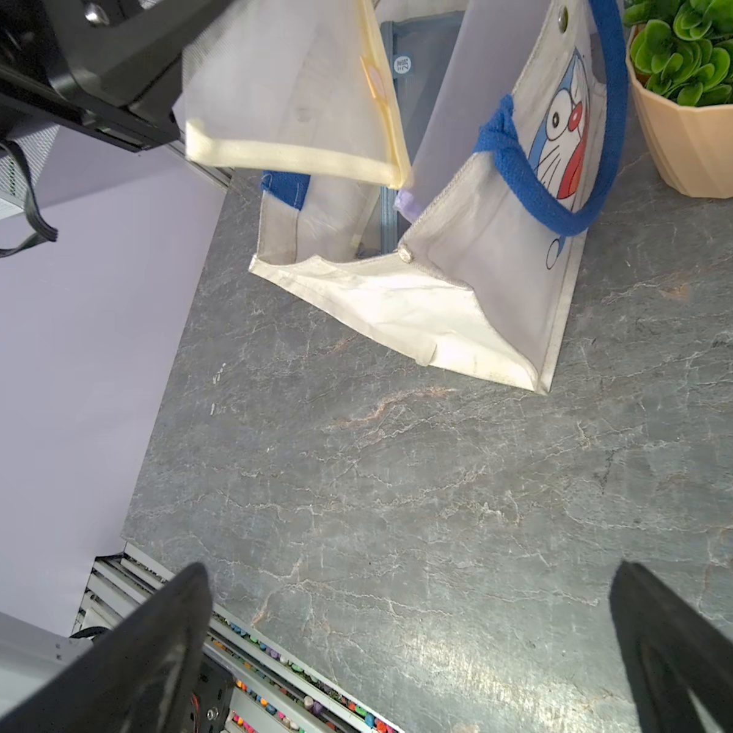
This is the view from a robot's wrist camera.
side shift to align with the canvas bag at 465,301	3.5 cm to the right
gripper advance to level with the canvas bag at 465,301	19.3 cm
